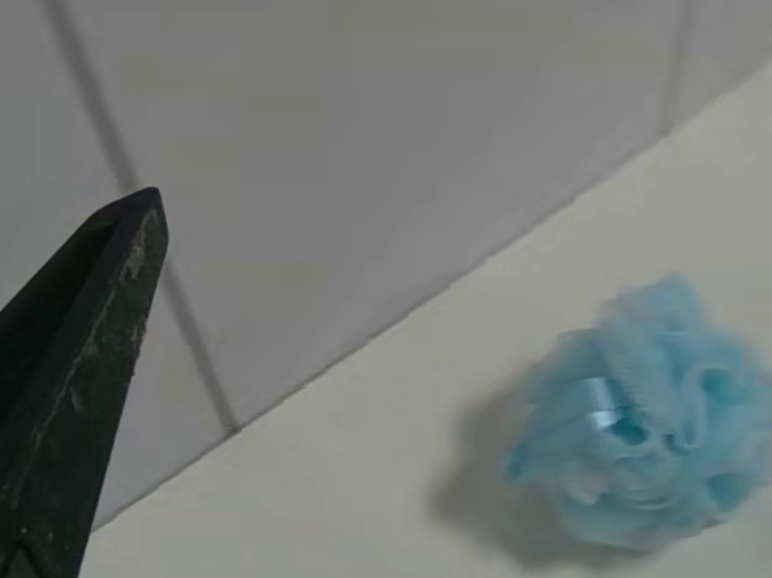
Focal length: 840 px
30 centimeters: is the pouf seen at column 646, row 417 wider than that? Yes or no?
No.

